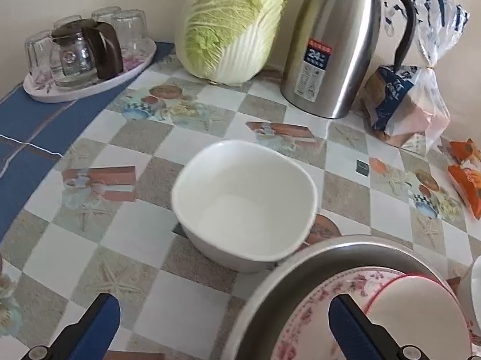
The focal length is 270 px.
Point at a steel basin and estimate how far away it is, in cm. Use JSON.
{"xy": [348, 241], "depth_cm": 19.3}
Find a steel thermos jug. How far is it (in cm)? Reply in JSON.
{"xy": [339, 37], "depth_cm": 27.9}
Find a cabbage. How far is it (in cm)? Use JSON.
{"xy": [232, 18], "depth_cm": 27.9}
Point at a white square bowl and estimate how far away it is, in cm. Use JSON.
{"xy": [245, 204], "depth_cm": 27.8}
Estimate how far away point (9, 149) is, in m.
0.30
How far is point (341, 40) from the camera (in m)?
0.28
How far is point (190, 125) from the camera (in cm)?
34.0
